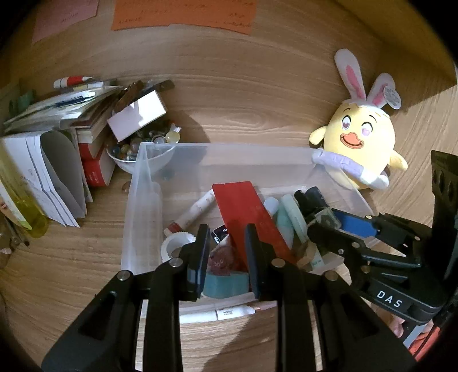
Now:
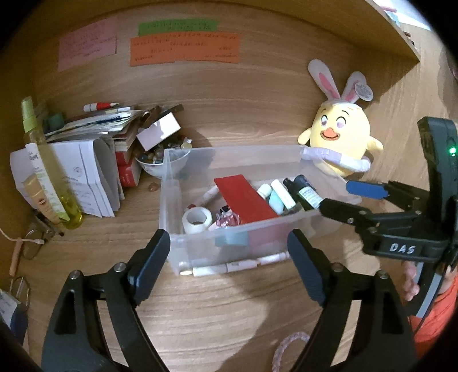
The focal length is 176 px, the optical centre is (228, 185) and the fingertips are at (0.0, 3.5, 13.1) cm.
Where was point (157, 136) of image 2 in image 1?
[134, 122]
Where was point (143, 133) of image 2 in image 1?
[115, 117]
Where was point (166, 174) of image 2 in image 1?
[139, 177]
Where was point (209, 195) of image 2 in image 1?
[198, 208]
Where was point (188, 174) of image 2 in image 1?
[174, 171]
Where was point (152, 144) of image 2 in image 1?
[127, 132]
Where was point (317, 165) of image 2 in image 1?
[330, 173]
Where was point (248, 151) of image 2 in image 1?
[249, 150]
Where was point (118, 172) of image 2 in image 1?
[82, 169]
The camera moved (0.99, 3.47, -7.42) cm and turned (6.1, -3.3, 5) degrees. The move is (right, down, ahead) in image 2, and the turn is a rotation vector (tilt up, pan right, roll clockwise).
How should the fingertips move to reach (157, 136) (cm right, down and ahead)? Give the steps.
In image 1: (134, 122)
Lens distortion: too large to triangulate
Estimated depth ≈ 26.9 cm
Right of the camera ≈ -11.9 cm
Down from the camera ≈ -8.1 cm
Offset = (right, down, depth) - fingertips = (-11.9, -8.1, 26.9) - (0.0, 3.5, 13.1) = (-11.9, -11.6, 13.8) cm
Between the fingers? no
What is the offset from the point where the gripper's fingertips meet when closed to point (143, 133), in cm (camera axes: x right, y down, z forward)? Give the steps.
In image 1: (115, 117)
Lens distortion: too large to triangulate
Estimated depth ≈ 25.9 cm
Right of the camera ≈ -14.2 cm
Down from the camera ≈ -8.6 cm
Offset = (right, down, depth) - fingertips = (-14.2, -8.6, 25.9) - (0.0, 3.5, 13.1) = (-14.2, -12.1, 12.8) cm
Between the fingers? no
